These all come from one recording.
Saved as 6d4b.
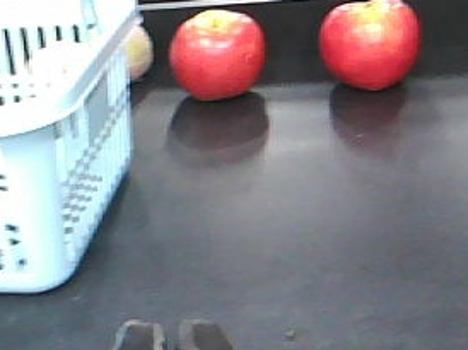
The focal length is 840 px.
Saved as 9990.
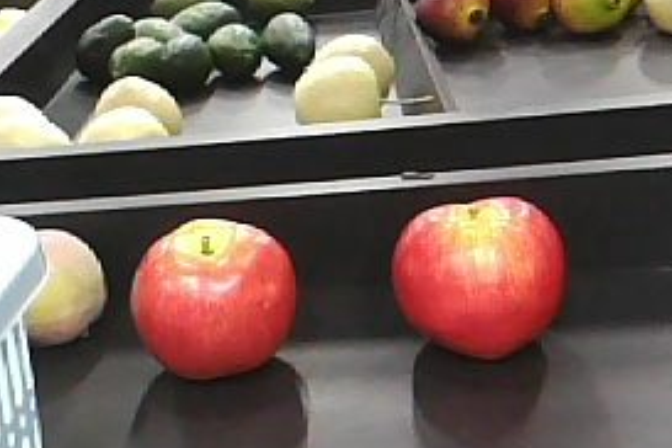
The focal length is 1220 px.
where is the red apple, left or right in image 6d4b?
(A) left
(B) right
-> B
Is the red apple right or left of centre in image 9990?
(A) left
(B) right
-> A
